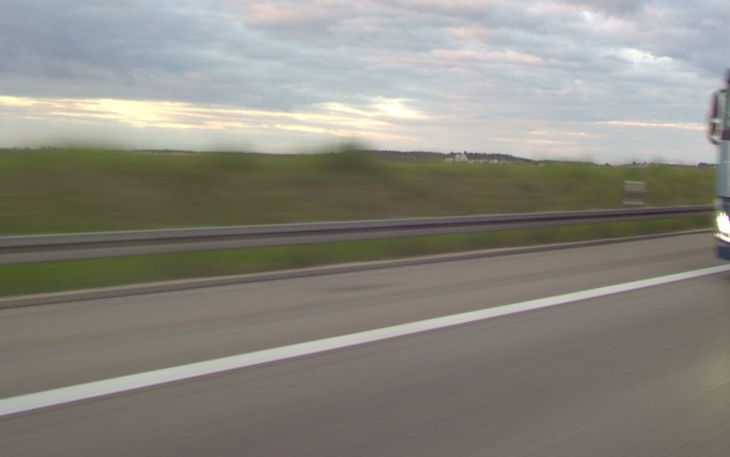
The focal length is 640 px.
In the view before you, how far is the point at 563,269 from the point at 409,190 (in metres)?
5.17

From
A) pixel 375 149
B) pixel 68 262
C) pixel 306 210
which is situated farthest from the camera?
pixel 375 149

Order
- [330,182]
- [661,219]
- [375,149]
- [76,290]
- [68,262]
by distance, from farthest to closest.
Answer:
[661,219] > [375,149] > [330,182] > [68,262] > [76,290]

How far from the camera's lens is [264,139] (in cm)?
1314

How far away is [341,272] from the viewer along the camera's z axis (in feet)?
32.2

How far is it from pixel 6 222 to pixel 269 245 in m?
3.70

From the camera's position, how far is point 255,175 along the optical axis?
500 inches

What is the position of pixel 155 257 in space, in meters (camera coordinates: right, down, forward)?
(-2.93, 0.38, 9.29)

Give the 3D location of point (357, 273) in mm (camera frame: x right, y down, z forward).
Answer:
(-105, 636, 9657)

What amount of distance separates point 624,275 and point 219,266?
5.98 m

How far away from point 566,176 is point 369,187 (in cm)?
763

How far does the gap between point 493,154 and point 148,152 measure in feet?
30.1

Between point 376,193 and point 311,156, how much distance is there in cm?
159

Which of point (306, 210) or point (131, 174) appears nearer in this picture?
point (131, 174)

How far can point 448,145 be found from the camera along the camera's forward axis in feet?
52.5

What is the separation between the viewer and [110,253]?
795cm

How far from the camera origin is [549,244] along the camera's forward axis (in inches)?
515

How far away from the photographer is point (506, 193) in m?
16.6

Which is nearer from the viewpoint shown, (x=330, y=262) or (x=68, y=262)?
(x=68, y=262)

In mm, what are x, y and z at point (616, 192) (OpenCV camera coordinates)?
(7811, -1077, 19513)

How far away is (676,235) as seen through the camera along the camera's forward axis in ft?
52.3

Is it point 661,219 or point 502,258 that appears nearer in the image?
point 502,258

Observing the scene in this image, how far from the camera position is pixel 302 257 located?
10125 millimetres
